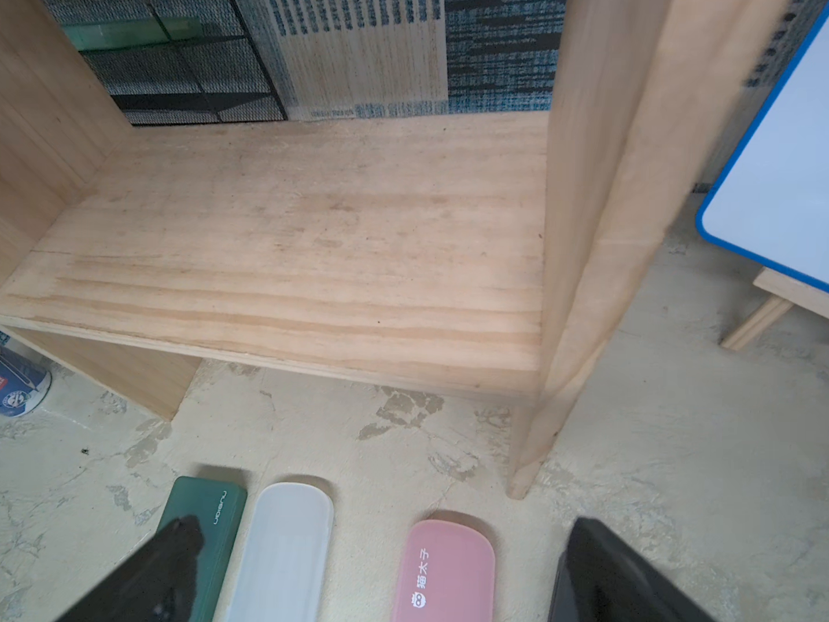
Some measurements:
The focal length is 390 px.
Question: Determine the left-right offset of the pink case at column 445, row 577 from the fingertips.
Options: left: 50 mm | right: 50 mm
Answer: right: 50 mm

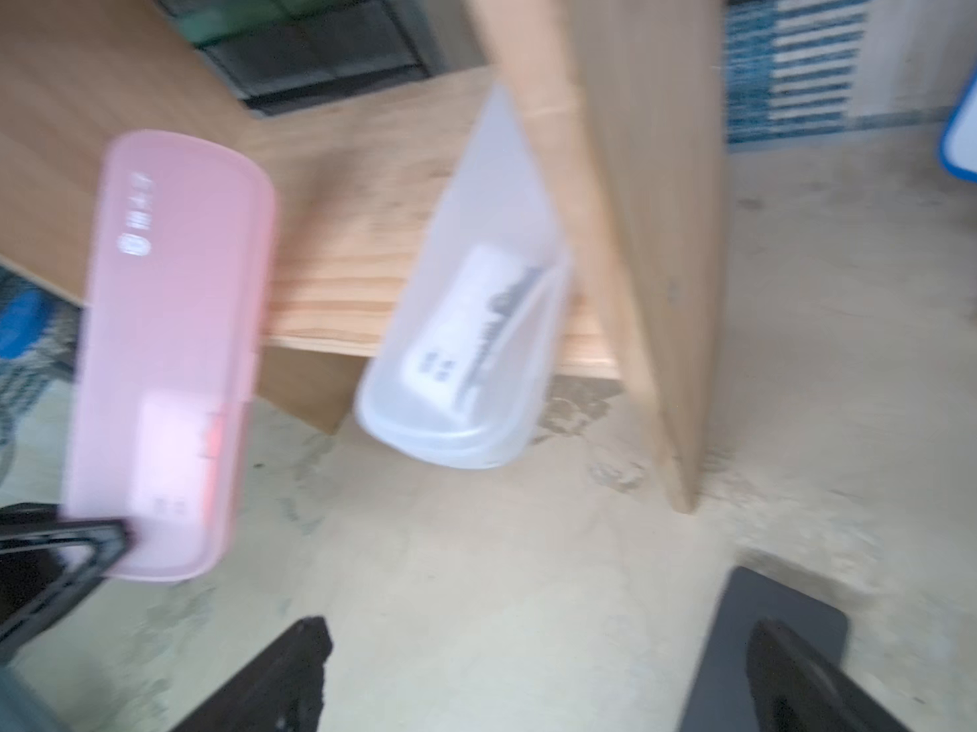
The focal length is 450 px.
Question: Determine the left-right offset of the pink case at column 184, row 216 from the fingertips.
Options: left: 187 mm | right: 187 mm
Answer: left: 187 mm

